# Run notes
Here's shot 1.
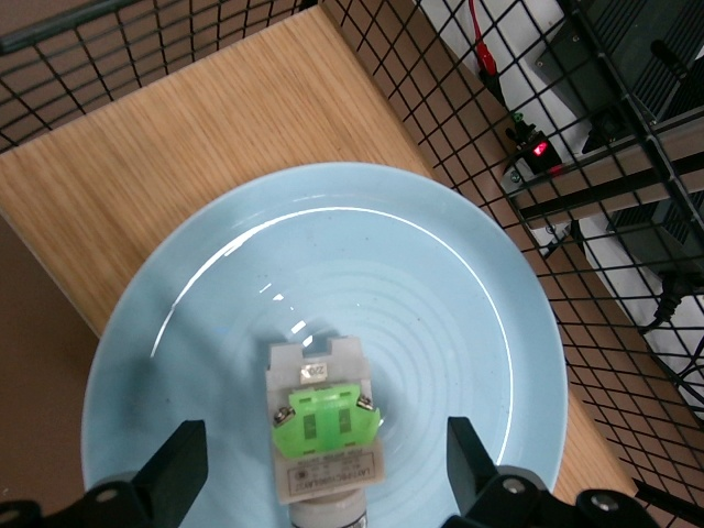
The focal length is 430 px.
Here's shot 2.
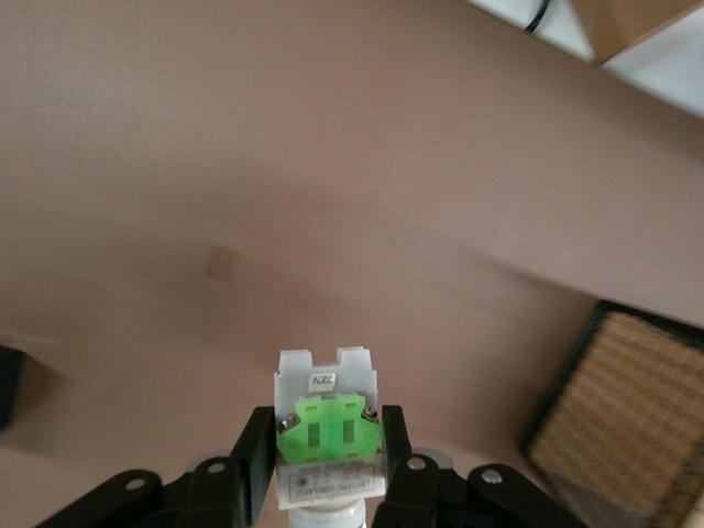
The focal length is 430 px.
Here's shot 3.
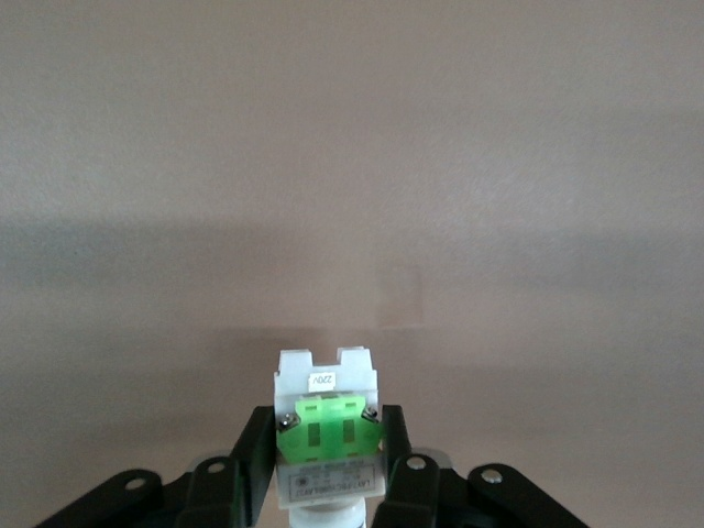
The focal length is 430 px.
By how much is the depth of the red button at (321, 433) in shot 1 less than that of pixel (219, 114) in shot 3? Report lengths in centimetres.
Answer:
5.5 cm.
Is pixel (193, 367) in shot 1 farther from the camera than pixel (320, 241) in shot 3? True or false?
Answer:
False.
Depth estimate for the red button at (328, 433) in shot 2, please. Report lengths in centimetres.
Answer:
14.9 cm.
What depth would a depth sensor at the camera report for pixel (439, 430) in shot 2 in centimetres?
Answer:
39.0 cm.
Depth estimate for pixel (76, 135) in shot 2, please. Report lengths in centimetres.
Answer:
35.7 cm.
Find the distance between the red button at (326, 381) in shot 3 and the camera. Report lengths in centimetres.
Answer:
15.6 cm.
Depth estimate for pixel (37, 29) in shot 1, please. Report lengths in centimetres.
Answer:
12.3 cm.
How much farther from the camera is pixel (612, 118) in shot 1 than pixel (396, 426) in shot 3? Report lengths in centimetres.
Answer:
27.0 cm.
